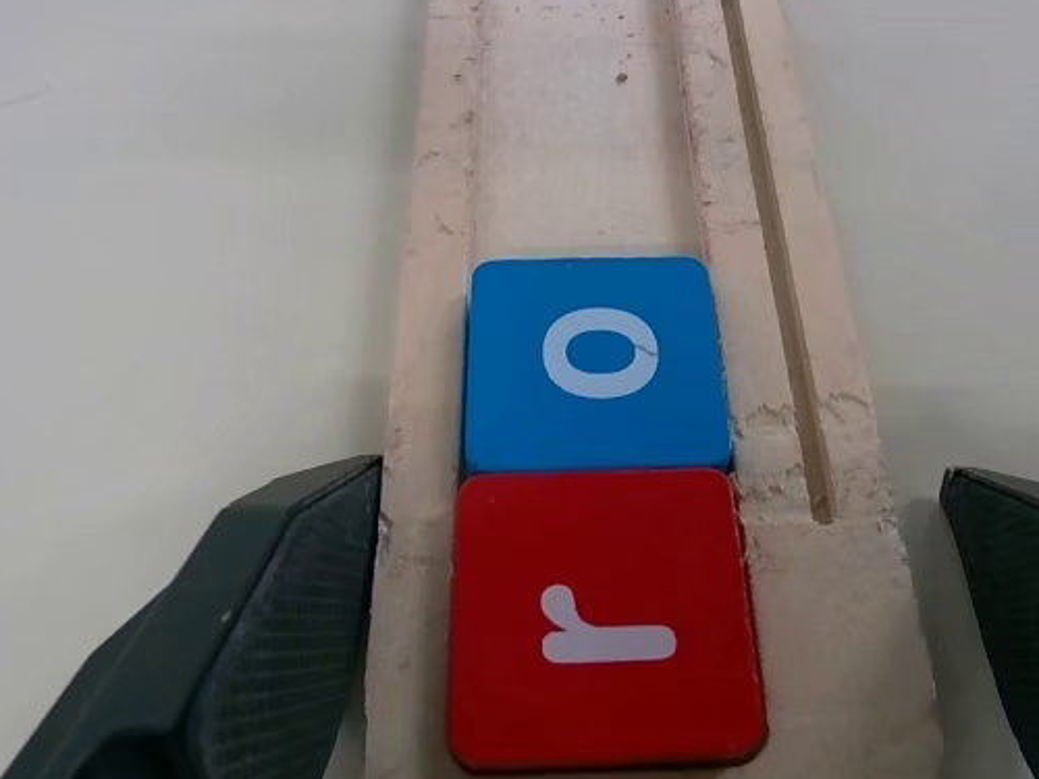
Question: To pick up the red tile at <603, 653>, how wide is it across, in cm? A rough figure will do. Format: JSON
Answer: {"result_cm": 3}

